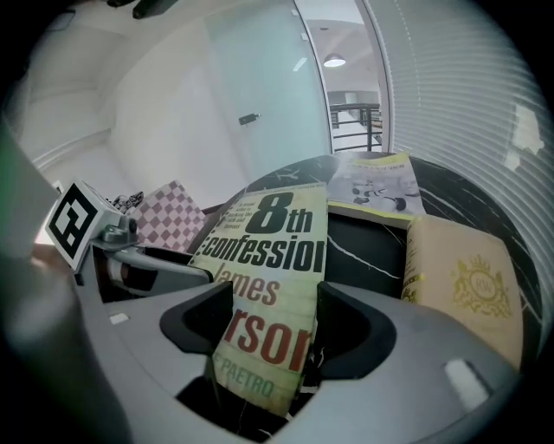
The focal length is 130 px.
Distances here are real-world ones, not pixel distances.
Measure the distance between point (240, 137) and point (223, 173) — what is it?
19.79 inches

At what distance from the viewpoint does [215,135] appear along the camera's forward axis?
1237 mm

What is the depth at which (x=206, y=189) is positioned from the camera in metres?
1.675

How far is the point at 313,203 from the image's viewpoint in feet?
0.438

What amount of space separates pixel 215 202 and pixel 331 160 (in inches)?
70.22

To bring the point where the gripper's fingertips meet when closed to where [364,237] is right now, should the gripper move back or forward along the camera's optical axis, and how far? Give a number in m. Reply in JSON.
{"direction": "forward", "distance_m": 0.061}

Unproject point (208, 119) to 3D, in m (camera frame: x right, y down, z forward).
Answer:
(-0.733, -1.077, 1.113)

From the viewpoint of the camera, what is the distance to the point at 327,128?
121.8cm

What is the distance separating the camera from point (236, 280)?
0.343 ft

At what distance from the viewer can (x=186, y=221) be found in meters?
1.124

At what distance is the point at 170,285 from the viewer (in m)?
0.092

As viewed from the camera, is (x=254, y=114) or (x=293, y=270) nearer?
(x=293, y=270)

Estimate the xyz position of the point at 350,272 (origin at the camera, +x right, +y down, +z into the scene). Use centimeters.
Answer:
(8.9, 6.5, 13.9)

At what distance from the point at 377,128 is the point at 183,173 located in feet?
9.017

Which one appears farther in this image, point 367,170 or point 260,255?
point 367,170

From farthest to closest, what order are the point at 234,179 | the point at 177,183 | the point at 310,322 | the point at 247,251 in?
1. the point at 234,179
2. the point at 177,183
3. the point at 247,251
4. the point at 310,322

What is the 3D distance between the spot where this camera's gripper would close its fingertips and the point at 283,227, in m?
0.050

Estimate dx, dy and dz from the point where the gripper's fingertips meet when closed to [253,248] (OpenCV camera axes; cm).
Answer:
(-1.5, -2.5, 1.4)

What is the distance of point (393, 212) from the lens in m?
0.161

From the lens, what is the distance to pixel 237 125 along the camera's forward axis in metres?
1.175

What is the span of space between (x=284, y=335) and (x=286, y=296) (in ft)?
0.089

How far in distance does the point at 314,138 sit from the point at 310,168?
1190mm

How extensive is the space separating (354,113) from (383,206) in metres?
2.050

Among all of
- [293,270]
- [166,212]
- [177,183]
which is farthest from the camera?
[177,183]

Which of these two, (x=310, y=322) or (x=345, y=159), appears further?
(x=345, y=159)

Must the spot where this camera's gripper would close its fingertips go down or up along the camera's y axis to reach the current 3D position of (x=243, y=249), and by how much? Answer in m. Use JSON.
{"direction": "up", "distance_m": 0.024}

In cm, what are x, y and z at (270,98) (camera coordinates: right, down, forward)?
(-5.5, -119.4, 102.0)
